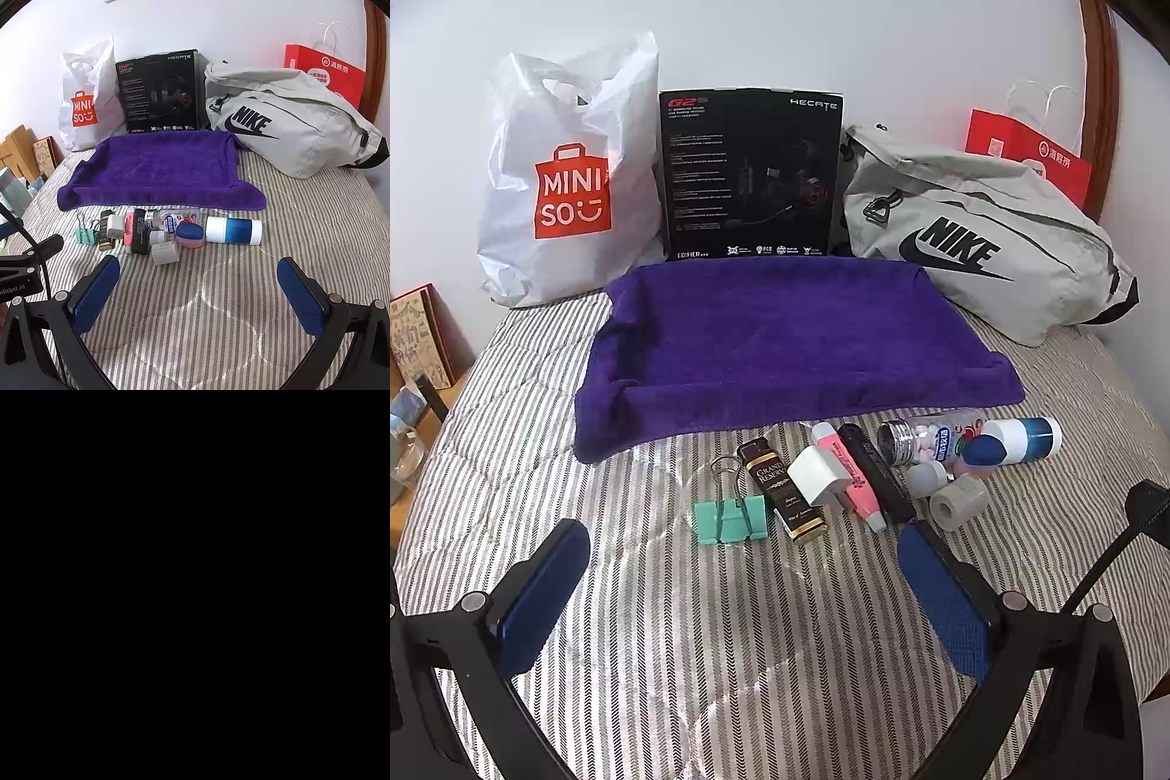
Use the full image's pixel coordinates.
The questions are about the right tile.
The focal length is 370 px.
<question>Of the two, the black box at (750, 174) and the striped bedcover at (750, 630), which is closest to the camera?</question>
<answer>That's the striped bedcover.</answer>
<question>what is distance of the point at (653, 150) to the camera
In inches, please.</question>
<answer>Estimated at 13.0 inches.</answer>
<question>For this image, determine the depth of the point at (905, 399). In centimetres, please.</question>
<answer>That's 28.3 centimetres.</answer>
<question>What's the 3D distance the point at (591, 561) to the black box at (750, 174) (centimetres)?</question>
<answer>Roughly 42.2 centimetres.</answer>
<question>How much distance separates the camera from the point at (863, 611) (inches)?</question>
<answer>I'd say 6.9 inches.</answer>
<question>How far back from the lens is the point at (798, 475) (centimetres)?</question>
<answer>I'd estimate 22.3 centimetres.</answer>
